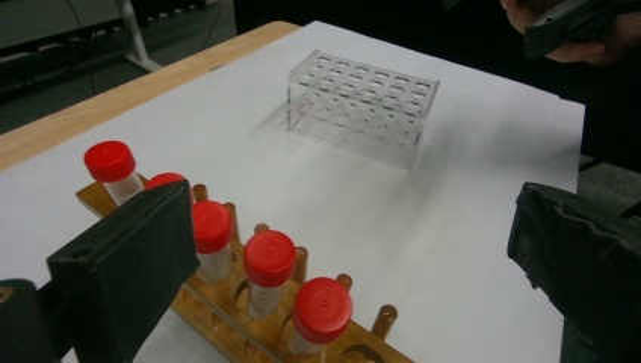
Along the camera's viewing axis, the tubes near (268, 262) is 5.0 inches out.
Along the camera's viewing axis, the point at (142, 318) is 2.6 inches out.
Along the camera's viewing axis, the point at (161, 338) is 9.0 inches out.
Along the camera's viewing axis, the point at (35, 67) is 65.5 inches out.
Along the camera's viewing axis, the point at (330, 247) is 11.4 inches out.
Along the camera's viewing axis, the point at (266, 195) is 12.9 inches out.
